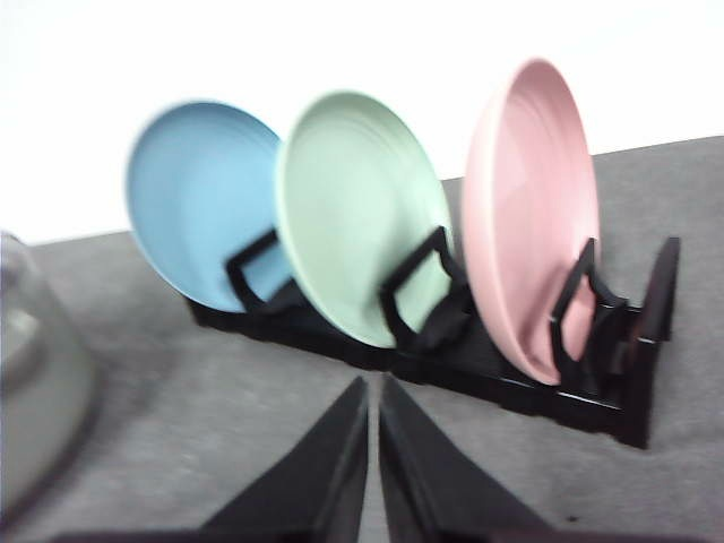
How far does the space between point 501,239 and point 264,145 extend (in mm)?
297

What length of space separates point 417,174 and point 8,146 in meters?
0.65

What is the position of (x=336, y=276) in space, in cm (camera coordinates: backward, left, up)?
(-38.3, 2.6, -0.5)

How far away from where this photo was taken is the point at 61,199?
787mm

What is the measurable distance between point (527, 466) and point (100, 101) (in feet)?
2.35

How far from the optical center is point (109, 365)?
47.6cm

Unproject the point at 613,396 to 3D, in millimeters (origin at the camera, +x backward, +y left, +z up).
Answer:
(-314, -147, -77)

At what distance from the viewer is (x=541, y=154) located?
0.37m

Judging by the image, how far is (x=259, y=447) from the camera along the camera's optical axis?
0.35 m

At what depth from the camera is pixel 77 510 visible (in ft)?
1.10

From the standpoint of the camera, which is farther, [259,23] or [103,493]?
[259,23]

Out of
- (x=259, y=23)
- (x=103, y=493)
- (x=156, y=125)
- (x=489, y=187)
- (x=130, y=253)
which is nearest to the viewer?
(x=489, y=187)

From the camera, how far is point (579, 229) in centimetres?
39.9

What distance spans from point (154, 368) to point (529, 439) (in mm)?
324

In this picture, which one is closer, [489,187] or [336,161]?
[489,187]

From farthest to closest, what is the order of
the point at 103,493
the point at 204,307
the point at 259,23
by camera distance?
the point at 259,23
the point at 204,307
the point at 103,493

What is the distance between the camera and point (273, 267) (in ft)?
1.67

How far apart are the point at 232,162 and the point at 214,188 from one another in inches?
1.38

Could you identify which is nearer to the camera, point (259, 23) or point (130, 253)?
point (259, 23)

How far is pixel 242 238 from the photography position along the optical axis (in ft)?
1.67

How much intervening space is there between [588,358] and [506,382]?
0.182ft

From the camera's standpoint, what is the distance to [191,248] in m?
0.47

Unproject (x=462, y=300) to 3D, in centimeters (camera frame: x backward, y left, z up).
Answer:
(-42.8, -7.6, -2.5)
